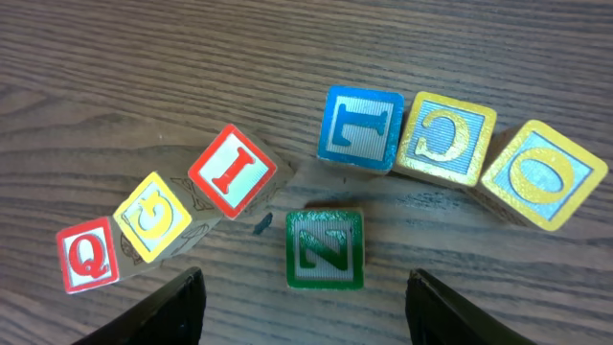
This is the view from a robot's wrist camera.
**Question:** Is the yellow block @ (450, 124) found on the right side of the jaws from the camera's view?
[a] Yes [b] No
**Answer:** a

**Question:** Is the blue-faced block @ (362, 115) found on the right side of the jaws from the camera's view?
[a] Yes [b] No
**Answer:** a

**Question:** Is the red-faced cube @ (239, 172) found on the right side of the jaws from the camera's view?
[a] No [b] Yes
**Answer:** a

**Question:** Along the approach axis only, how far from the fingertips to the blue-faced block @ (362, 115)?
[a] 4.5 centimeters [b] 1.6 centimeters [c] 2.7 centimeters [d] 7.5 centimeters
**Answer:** a

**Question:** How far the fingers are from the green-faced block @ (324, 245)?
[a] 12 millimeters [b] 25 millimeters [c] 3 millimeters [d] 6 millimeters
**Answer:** b

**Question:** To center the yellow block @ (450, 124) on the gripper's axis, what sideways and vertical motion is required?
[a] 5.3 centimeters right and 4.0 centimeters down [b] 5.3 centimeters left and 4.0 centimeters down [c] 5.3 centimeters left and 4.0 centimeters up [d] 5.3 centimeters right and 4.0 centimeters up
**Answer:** d

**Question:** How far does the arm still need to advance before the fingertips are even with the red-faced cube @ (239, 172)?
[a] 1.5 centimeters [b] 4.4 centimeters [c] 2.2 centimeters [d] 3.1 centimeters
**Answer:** b

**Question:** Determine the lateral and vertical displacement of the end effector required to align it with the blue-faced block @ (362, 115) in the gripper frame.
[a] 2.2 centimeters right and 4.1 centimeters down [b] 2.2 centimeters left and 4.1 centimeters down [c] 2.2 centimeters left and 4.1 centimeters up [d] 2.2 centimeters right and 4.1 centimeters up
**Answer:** d

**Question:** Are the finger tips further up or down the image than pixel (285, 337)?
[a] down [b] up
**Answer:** b

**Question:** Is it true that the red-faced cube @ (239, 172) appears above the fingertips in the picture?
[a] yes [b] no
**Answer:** a

